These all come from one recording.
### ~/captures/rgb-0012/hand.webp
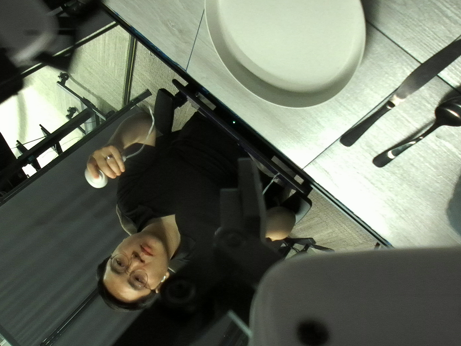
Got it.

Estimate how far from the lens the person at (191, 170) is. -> It's 90.0 centimeters away.
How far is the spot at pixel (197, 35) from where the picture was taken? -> Maybe 60.4 centimeters.
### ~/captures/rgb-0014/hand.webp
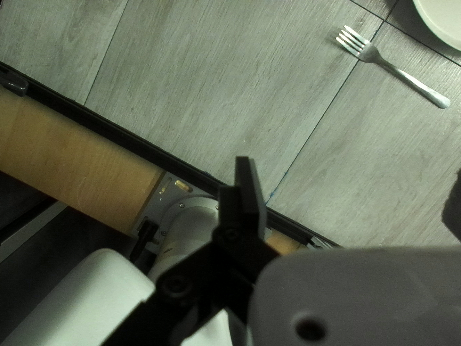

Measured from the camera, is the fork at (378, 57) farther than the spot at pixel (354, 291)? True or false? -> True.
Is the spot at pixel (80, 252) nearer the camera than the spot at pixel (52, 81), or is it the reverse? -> the spot at pixel (52, 81)
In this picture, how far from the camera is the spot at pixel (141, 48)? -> About 47.0 centimeters from the camera.
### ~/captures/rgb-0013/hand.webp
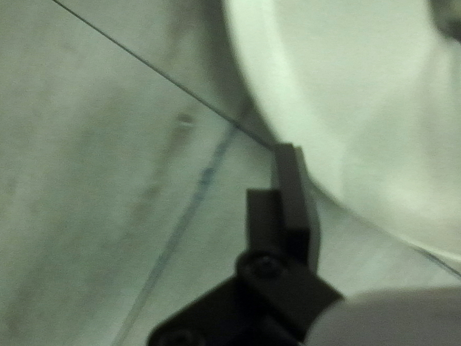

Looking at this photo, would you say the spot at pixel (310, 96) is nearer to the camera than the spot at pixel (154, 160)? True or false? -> True.
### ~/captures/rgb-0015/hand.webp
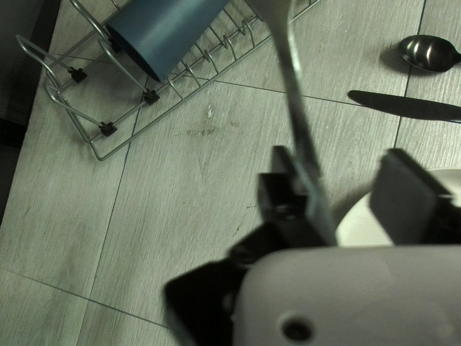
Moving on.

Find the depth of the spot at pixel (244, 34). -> Roughly 43.1 centimeters from the viewpoint.
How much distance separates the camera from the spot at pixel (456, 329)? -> Depth: 6.8 centimeters.
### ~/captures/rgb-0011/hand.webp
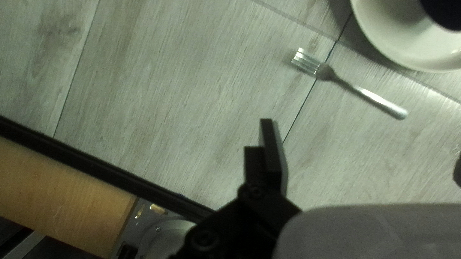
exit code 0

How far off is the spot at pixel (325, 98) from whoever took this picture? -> Its depth is about 45.7 centimeters.
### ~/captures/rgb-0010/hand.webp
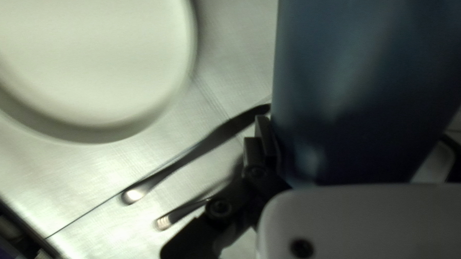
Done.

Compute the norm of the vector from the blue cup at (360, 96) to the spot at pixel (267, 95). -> My estimate is 21.9 centimeters.
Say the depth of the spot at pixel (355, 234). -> 6.9 centimeters from the camera.
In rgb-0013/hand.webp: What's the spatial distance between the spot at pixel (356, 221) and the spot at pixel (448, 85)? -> Looks like 7.5 centimeters.
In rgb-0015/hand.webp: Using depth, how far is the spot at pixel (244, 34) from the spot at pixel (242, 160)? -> The distance is about 15.7 centimeters.
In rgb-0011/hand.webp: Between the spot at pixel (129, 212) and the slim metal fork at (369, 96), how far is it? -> About 40.1 centimeters, straight-line.
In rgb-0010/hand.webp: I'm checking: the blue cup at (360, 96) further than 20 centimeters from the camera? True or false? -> False.
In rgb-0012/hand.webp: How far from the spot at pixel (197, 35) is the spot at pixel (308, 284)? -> I get 59.6 centimeters.
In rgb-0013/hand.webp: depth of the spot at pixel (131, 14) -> It's 27.9 centimeters away.
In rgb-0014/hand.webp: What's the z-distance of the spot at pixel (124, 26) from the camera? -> It's roughly 46.2 centimeters from the lens.
